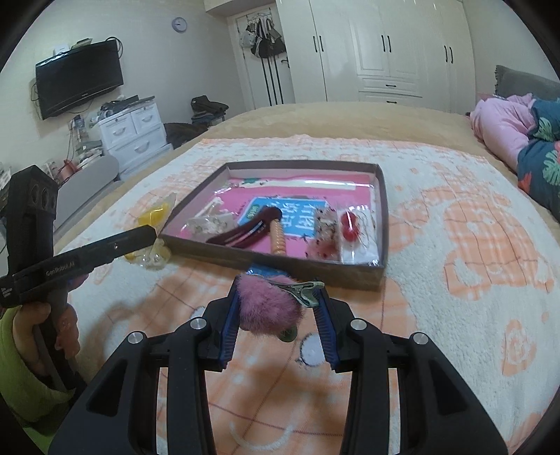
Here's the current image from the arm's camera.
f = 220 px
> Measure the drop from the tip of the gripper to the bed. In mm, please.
approximately 68 mm
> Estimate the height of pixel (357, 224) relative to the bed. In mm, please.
approximately 35 mm
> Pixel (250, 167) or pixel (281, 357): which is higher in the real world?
pixel (250, 167)
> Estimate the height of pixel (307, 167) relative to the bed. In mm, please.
approximately 21 mm
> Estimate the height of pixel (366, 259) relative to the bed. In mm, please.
approximately 19 mm
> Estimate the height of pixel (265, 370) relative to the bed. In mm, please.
approximately 0 mm
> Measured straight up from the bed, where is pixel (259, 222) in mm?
approximately 17 mm
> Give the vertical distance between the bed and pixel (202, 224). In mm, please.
approximately 26 mm
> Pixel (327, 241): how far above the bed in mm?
approximately 16 mm
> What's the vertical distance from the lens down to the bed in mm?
approximately 176 mm
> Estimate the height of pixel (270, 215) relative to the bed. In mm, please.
approximately 18 mm
